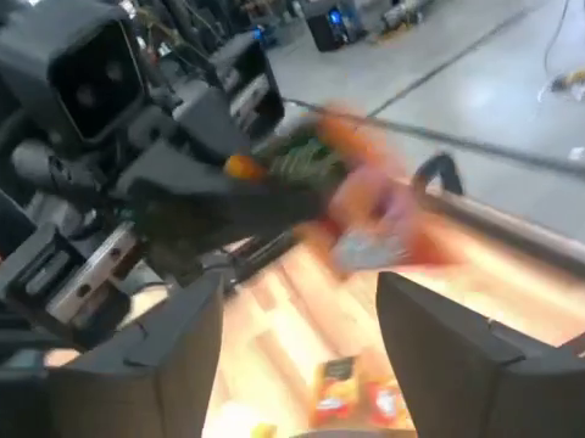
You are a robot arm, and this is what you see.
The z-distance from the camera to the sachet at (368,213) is 145 millimeters.
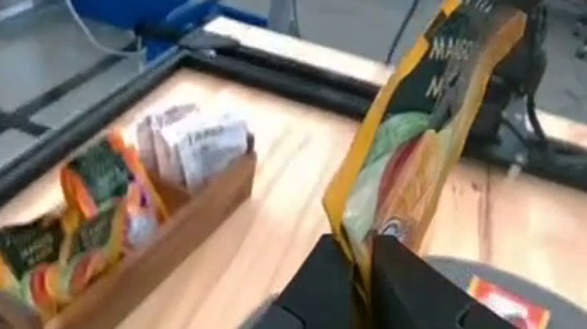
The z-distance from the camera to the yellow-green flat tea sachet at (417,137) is 107 millimeters.
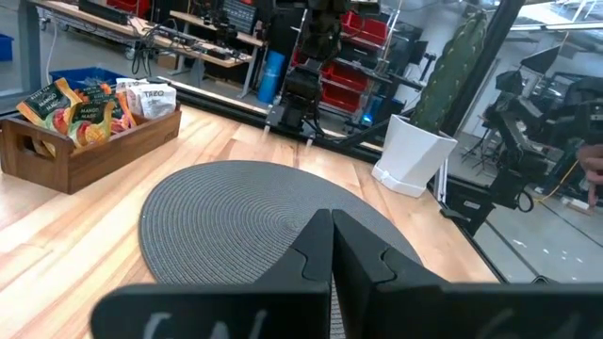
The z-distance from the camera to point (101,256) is 273 millimeters.
